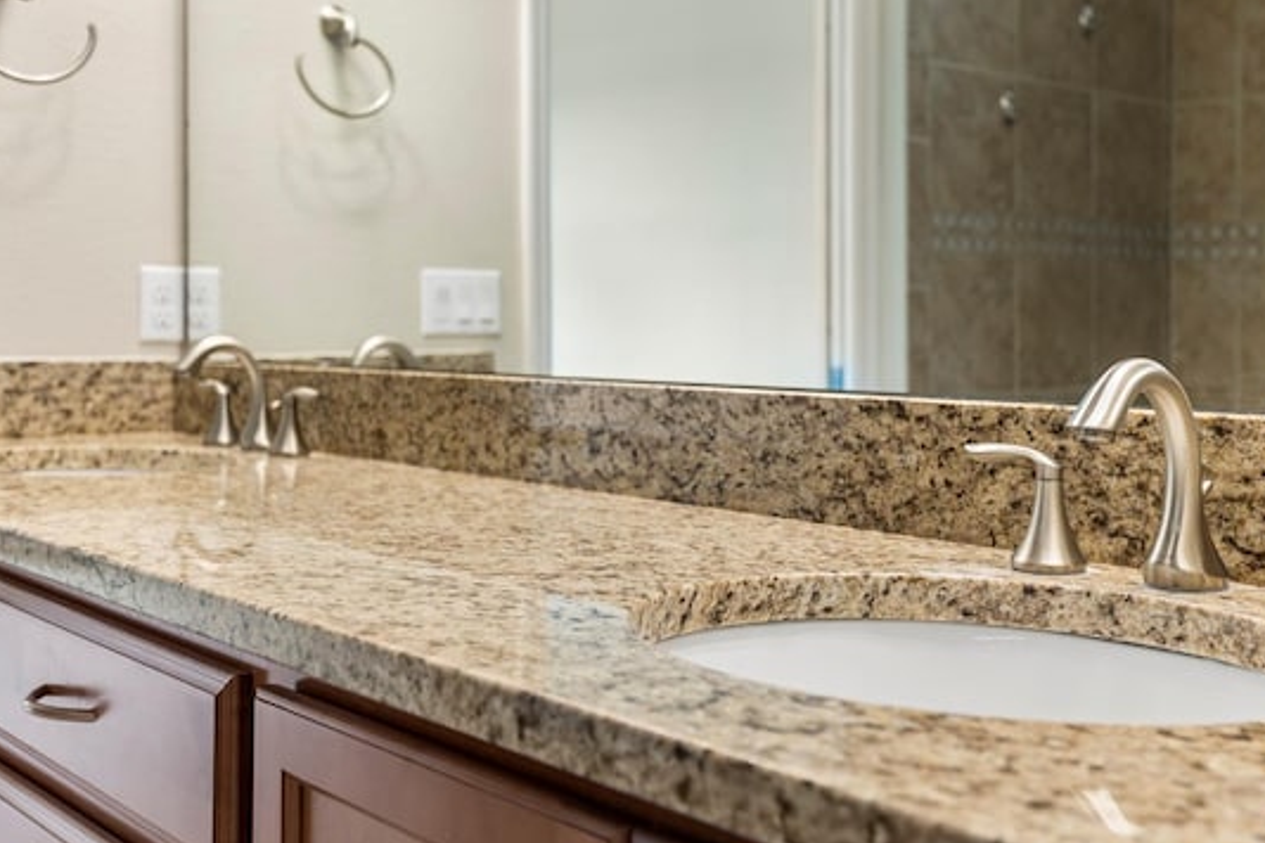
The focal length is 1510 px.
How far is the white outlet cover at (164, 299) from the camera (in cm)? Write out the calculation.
Endpoints: (161, 265), (161, 343)
Real span ≈ 11.9 cm
Apparent span = 343 - 265 = 78 px
Distance = focal length * real span / apparent span = 1510 * 11.9 / 78 = 230.4 cm
